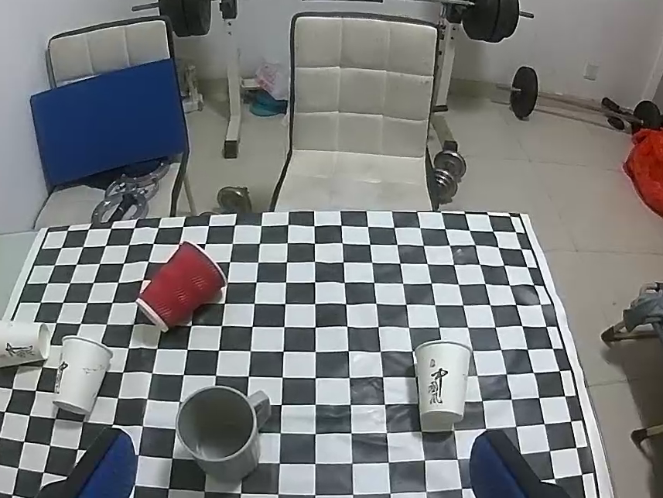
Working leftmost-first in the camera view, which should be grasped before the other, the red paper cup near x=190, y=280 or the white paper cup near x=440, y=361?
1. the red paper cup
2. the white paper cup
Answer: 1
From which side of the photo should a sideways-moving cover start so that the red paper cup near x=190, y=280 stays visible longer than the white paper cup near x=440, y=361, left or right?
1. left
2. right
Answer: 2
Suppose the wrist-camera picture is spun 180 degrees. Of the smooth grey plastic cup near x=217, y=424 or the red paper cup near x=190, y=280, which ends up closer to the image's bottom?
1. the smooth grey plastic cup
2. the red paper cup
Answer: 2
